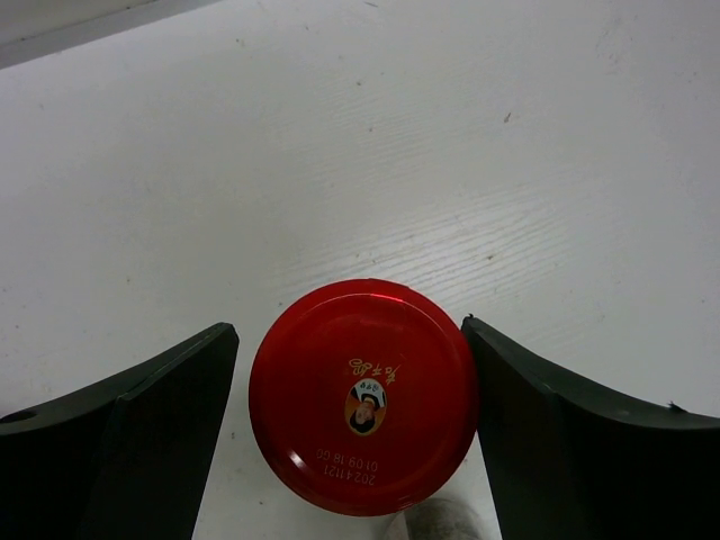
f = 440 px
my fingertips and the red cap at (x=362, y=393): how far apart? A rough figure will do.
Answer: Roughly 1 inch.
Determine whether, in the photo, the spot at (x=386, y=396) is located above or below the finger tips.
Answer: The spot at (x=386, y=396) appears below the finger tips in the photo.
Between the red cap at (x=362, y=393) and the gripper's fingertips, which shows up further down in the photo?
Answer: The red cap at (x=362, y=393) is further down in the photo.
